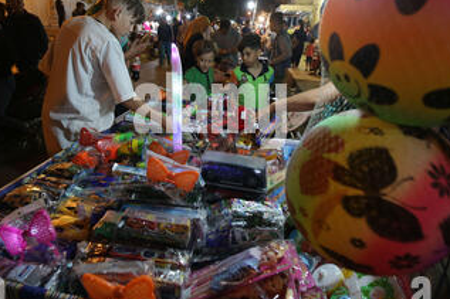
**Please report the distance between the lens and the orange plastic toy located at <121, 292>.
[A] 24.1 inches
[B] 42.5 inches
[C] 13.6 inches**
[A] 24.1 inches

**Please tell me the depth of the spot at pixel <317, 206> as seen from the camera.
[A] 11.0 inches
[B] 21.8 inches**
[B] 21.8 inches

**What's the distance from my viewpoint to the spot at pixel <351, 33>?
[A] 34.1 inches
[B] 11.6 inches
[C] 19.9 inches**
[C] 19.9 inches

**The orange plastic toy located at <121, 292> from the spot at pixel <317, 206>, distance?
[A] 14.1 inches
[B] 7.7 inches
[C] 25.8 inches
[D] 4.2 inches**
[A] 14.1 inches

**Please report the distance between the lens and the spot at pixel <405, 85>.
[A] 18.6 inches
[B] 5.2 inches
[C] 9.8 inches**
[A] 18.6 inches

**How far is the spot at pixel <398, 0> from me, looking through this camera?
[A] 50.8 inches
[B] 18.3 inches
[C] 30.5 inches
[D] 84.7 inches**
[B] 18.3 inches

